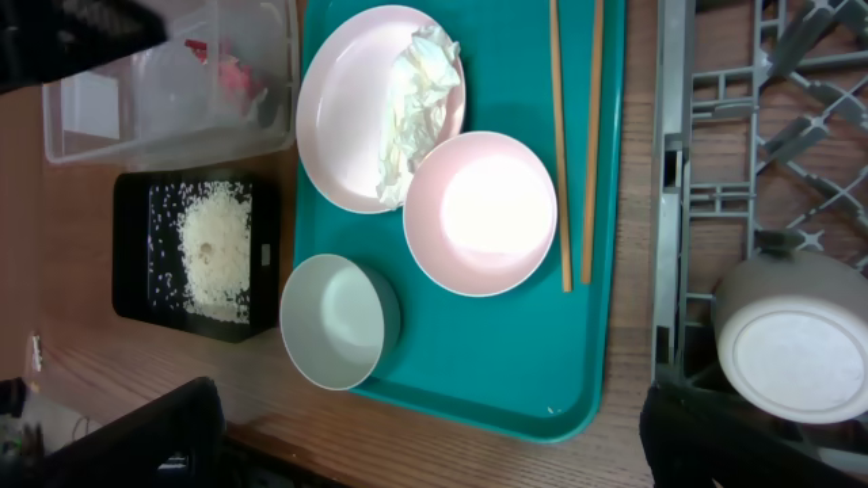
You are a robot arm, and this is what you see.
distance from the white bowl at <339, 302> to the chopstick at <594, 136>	277 mm
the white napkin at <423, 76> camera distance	354 mm
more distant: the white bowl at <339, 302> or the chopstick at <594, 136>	The white bowl
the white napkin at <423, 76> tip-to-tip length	146 mm
